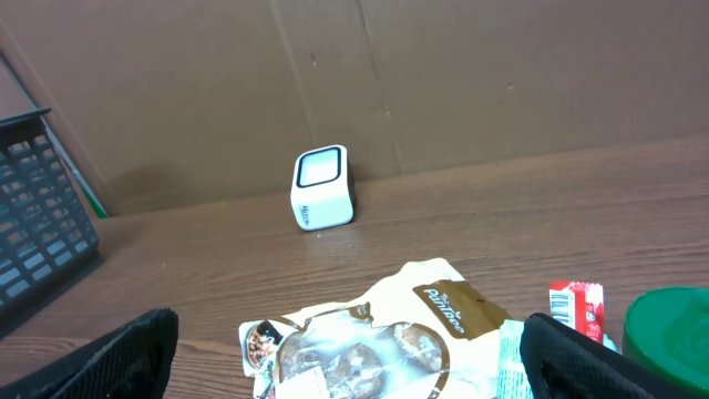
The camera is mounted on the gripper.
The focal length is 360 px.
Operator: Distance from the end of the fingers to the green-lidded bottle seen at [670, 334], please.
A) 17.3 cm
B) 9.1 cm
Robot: A) 17.3 cm
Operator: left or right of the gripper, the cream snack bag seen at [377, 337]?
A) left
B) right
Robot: B) right
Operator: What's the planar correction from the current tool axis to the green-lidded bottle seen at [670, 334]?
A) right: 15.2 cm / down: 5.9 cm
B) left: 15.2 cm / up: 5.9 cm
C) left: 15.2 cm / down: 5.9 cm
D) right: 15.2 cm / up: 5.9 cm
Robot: A) right: 15.2 cm / down: 5.9 cm
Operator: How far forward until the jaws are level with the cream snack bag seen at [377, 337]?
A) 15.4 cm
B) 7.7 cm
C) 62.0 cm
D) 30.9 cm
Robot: A) 15.4 cm
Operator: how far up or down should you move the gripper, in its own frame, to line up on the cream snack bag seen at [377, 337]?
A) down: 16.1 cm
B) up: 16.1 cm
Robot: A) down: 16.1 cm
